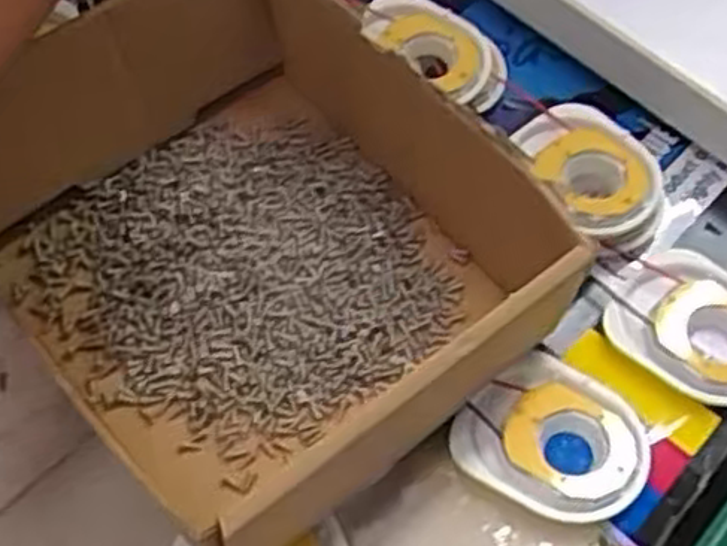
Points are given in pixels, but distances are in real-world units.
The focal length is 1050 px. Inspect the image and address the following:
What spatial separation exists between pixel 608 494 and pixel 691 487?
2.9 cm

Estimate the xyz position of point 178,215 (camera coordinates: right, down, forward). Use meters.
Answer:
(-0.062, -0.019, 0.352)

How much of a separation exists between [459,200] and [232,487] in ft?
0.38

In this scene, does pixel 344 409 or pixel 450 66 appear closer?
pixel 344 409

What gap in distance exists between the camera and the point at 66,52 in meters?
0.34

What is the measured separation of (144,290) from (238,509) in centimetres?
7.8

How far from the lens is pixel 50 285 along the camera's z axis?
0.34 m

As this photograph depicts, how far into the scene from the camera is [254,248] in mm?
343

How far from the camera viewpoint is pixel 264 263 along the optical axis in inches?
13.37

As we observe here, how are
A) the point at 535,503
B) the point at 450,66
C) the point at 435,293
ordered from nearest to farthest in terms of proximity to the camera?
the point at 535,503
the point at 435,293
the point at 450,66

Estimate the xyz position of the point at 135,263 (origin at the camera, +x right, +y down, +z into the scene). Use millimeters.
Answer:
(-74, -3, 344)

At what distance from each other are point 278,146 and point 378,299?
7.2 centimetres

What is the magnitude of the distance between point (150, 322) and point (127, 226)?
1.52 inches

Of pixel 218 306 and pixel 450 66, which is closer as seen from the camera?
pixel 218 306

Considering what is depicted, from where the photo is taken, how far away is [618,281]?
1.186 ft

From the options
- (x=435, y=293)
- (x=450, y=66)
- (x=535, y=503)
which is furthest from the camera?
(x=450, y=66)

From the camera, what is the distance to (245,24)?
14.74 inches

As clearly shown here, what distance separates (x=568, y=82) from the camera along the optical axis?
16.30 inches

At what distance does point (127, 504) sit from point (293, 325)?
7.2cm

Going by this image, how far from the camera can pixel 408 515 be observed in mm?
317

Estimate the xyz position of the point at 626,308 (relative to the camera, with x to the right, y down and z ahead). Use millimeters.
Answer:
(88, 12, 351)

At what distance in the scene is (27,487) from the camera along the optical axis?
1.061 ft

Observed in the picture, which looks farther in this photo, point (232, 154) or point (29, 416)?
point (232, 154)
